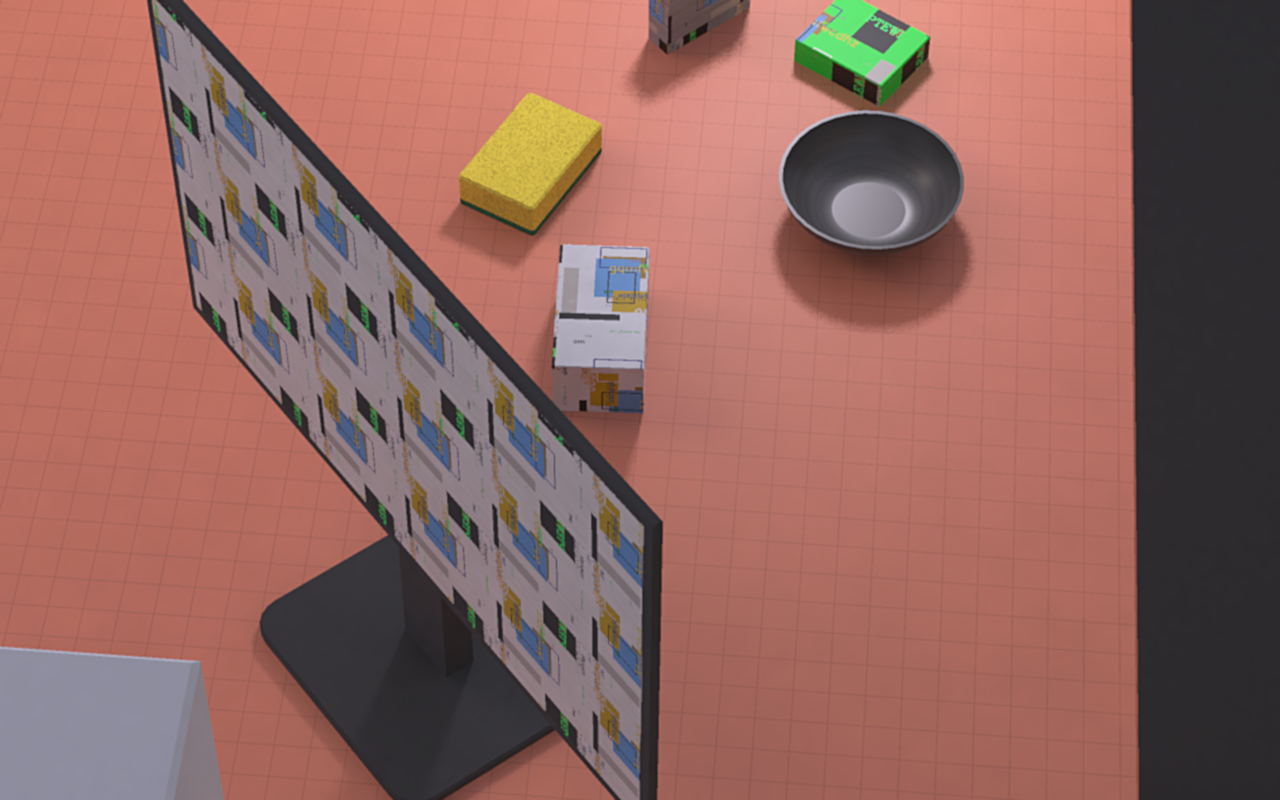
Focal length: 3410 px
The distance between the lens and the sponge located at (530, 164) is 2.9 m.
In the real scene, the monitor located at (419, 462) and the box located at (862, 49) are separated by 0.8 m, point to point.
The box located at (862, 49) appears at a camera distance of 3.0 m.
The scene depth at the bowl located at (871, 182) is 2.9 m.
Of the spot at (889, 357) and the monitor located at (419, 462), nearest the camera position is the monitor located at (419, 462).
Relative to the camera, the spot at (871, 644) sits at a depth of 2.6 m.
Ranking the spot at (1154, 651) and the spot at (1078, 229) by depth, the farther comes out as the spot at (1154, 651).
From the sponge located at (530, 164) to the bowl located at (871, 182) it is 0.3 m.
